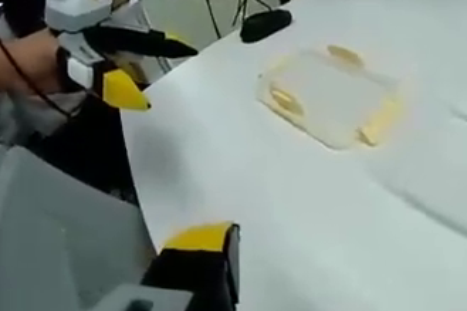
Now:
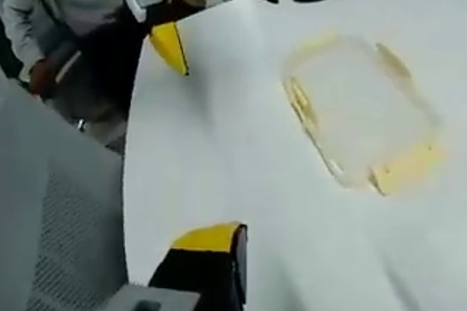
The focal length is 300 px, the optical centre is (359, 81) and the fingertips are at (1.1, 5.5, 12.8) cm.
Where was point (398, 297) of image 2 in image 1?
[413, 208]
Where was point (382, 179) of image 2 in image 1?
[369, 133]
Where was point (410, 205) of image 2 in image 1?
[396, 143]
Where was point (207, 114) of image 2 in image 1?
[203, 142]
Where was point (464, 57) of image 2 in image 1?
[402, 37]
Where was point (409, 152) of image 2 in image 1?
[381, 111]
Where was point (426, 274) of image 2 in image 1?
[428, 184]
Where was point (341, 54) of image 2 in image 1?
[302, 66]
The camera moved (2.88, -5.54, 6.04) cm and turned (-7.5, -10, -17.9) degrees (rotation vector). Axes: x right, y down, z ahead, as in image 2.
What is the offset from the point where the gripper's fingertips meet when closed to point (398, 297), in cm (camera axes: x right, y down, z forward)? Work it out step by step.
In image 1: (413, 208)
Lens distortion: too large to triangulate
Depth by eye ≈ 15.9 cm
Right of the camera ≈ 2.5 cm
Down from the camera ≈ 14.2 cm
Offset = (right, down, depth) - fingertips = (2.5, 14.2, 15.9) - (1.1, 5.5, 12.8) = (1.4, 8.7, 3.1) cm
Between the fingers? no
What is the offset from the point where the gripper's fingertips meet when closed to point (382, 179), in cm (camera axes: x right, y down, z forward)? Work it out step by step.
In image 1: (369, 133)
Lens distortion: small
Corrected for the turn = (369, 133) rotated by (7.5, 10, 17.9) degrees = (410, 103)
Disparity in y = 103 - 179 = -76 px
Pixels from centre = 103 - 81 = 22 px
Depth = (focal length · move down - pixels from centre · move ahead) / disparity = (300 · (-5.54) - 22 · 6.04) / (-76) = (-1662 - 132.88) / (-76) = -1794.88 / (-76) = 23.6 cm
Right of the camera ≈ 1.9 cm
Down from the camera ≈ 8.0 cm
Offset = (right, down, depth) - fingertips = (1.9, 8.0, 23.6) - (1.1, 5.5, 12.8) = (0.8, 2.5, 10.8) cm
Between the fingers? no
